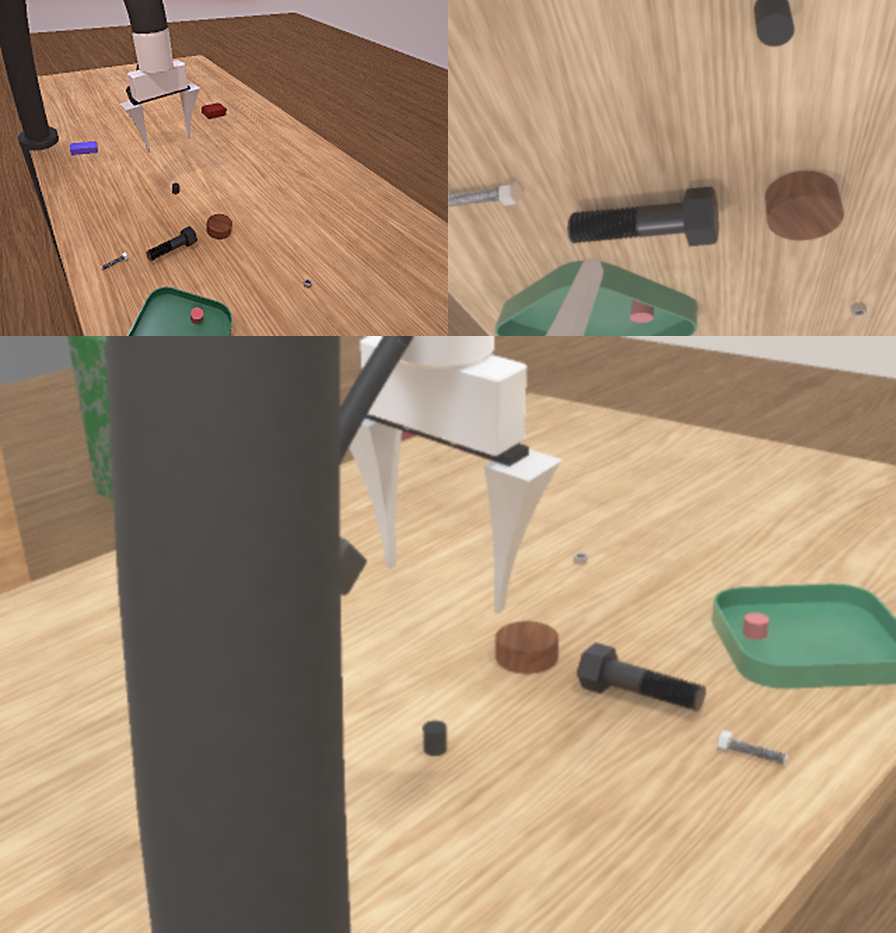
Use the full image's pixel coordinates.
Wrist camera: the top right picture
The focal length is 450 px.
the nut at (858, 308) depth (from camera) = 41.5 cm
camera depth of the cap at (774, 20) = 17.8 cm
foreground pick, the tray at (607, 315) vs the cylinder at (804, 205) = The cylinder
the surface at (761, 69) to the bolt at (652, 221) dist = 12.1 cm
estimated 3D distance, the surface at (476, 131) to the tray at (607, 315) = 23.3 cm
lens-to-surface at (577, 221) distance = 30.3 cm
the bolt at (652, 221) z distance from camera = 29.2 cm
